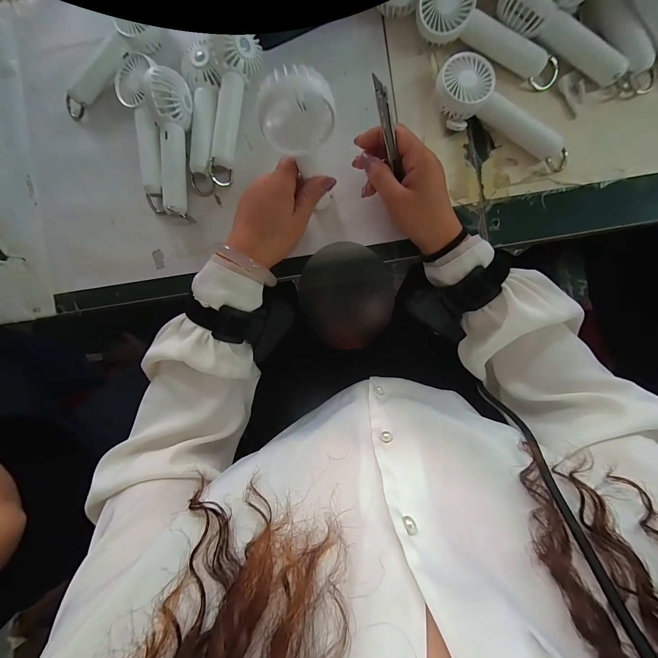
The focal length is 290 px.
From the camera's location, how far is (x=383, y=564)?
0.516 ft

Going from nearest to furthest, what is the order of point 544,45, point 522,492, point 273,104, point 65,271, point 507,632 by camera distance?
1. point 507,632
2. point 522,492
3. point 273,104
4. point 544,45
5. point 65,271

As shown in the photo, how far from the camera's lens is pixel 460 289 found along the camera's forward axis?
0.295 meters

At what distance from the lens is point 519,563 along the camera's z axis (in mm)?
156

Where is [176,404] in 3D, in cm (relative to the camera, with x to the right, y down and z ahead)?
(-14.8, 7.3, 28.0)

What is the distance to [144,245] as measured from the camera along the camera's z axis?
0.355 metres

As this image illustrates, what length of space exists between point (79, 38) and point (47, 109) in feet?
0.335

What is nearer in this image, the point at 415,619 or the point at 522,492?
the point at 415,619

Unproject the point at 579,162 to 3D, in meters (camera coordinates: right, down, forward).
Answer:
(0.273, -0.181, 0.315)

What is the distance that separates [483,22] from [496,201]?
0.595ft

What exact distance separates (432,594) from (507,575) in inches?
1.79

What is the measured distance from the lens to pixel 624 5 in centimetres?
28.7

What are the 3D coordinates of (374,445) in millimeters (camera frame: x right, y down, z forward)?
(37, 95, 235)

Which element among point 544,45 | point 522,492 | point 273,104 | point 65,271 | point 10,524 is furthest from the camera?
point 65,271

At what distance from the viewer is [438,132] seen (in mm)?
328

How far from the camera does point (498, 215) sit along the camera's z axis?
326 millimetres

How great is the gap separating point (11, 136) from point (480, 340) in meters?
0.634

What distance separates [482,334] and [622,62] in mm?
311

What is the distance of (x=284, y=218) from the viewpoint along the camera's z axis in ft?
0.899

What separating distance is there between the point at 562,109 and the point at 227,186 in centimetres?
38.7

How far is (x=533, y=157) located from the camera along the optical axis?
31.7cm

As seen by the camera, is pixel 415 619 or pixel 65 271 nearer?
pixel 415 619
